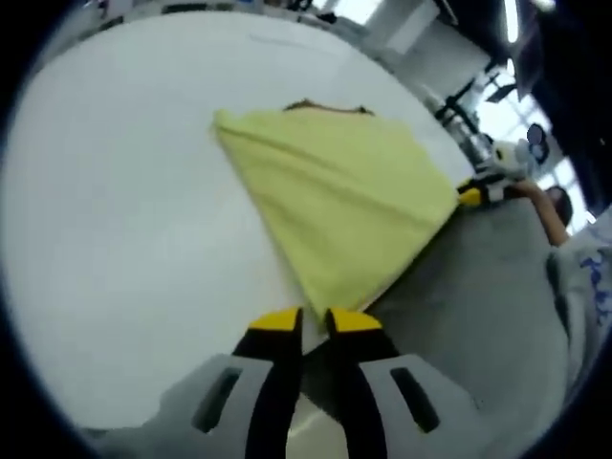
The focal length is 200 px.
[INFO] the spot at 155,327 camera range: 7.9 cm
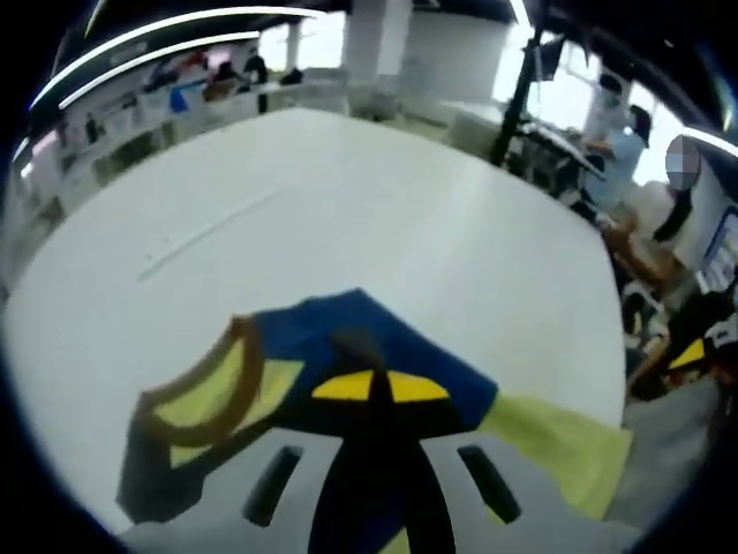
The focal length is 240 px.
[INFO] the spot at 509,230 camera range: 34.8 cm
